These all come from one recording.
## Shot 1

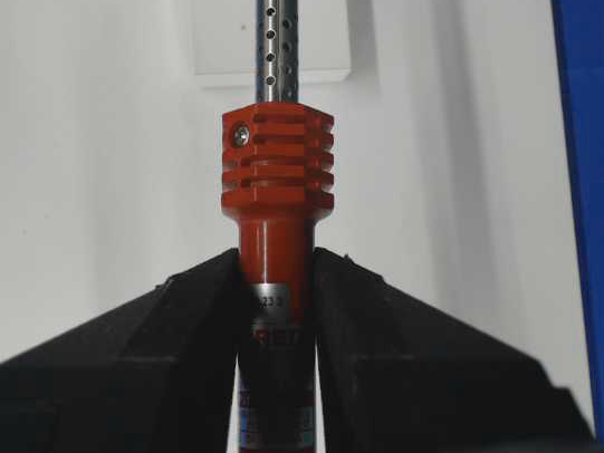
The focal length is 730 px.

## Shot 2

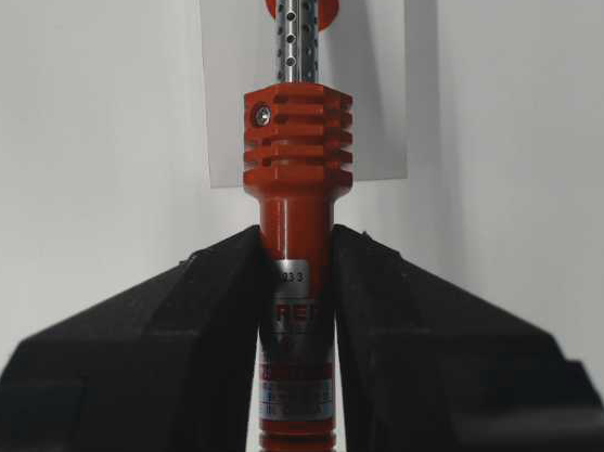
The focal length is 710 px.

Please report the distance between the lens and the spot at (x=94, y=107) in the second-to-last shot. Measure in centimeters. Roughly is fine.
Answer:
26 cm
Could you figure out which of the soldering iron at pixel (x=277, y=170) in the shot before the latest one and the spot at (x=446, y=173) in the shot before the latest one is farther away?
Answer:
The spot at (x=446, y=173) in the shot before the latest one
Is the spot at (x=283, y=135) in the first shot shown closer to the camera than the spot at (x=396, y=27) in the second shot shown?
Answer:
Yes
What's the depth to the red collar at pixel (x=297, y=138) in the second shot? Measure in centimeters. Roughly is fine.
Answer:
15 cm
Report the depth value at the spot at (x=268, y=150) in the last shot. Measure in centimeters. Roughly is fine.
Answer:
15 cm
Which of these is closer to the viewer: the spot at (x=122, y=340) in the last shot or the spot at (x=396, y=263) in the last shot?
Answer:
The spot at (x=122, y=340) in the last shot
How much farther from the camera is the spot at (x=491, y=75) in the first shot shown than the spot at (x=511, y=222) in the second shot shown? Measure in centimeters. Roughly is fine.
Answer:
7 cm
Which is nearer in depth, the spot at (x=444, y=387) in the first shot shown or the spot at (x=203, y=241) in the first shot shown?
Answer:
The spot at (x=444, y=387) in the first shot shown
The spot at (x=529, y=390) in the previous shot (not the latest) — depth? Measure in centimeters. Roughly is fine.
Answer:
8 cm
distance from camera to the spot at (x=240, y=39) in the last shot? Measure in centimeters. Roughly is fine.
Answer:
19 cm
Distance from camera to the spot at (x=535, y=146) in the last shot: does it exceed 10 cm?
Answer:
Yes
